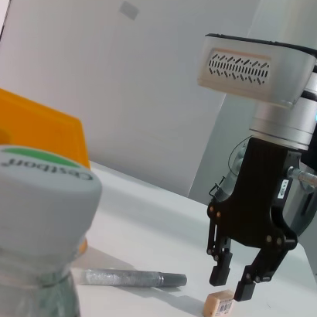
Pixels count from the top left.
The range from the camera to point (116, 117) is 83.9 centimeters.
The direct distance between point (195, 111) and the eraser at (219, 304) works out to 44.7 centimeters.
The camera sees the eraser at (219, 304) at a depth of 43.2 centimeters.
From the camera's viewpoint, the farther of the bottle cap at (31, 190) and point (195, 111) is point (195, 111).
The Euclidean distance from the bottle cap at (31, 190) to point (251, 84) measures 30.8 centimeters.
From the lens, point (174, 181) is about 85.4 centimeters away.
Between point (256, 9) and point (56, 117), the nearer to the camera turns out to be point (56, 117).
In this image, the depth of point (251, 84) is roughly 38.9 centimeters.
